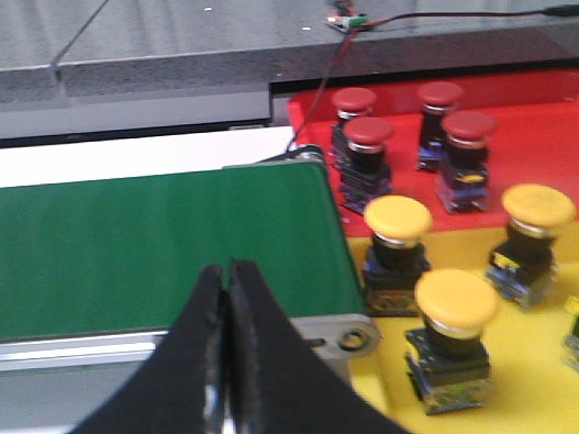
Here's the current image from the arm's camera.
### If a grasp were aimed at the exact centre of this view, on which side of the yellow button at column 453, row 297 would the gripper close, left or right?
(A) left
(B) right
A

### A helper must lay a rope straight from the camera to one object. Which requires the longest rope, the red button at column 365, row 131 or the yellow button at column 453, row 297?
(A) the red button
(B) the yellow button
A

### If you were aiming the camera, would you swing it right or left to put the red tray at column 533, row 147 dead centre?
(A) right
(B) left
A

